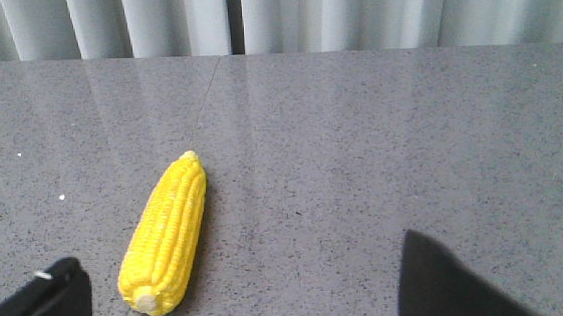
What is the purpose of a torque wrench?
Tightening fasteners to a set torque
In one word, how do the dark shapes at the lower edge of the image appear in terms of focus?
Blurry
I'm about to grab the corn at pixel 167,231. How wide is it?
A grasp on the corn at pixel 167,231 requires a jaw opening of about 1.9 inches.
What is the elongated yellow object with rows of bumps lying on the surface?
An ear of corn
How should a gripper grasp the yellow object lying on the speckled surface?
Gently, across its narrow middle
